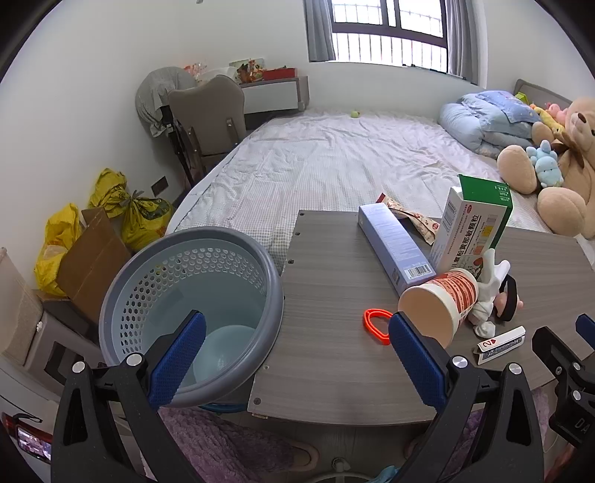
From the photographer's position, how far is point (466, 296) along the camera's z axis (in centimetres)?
17.6

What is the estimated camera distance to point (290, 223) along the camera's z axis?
0.508m

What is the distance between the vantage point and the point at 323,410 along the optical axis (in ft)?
0.562

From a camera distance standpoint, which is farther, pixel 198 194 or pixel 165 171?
pixel 165 171

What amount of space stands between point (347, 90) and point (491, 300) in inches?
67.05

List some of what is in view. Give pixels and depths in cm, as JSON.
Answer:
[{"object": "round perforated plastic basket", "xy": [193, 297], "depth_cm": 40.1}]

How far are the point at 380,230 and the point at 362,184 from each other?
36.7 centimetres

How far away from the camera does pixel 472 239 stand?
0.198 meters

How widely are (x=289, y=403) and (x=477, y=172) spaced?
1.025m

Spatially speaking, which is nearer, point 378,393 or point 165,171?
point 378,393

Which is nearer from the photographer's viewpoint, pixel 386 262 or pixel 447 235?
pixel 447 235

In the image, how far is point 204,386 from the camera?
0.167 m

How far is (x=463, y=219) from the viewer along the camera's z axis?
0.606 ft

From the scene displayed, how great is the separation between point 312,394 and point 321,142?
0.918 m

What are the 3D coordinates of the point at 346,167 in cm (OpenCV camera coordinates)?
(15.5, -26.5, 69.4)

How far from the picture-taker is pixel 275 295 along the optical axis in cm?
24.2

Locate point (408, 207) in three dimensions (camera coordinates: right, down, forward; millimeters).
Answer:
(280, -106, 523)

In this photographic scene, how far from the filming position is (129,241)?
3.455ft
